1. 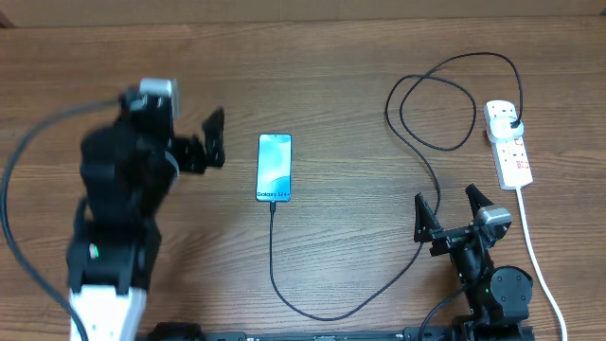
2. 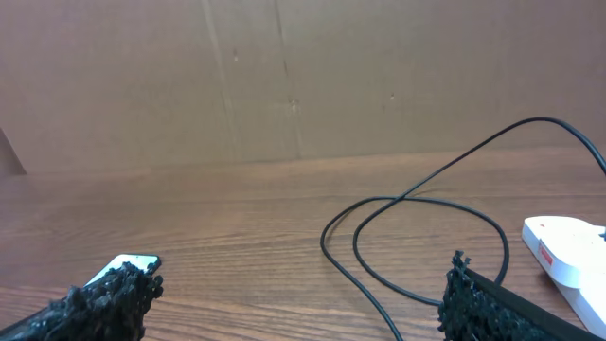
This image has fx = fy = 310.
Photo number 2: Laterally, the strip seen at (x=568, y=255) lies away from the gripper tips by 22.4 centimeters right.
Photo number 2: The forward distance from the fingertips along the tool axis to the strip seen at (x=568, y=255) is 13.2 centimeters.
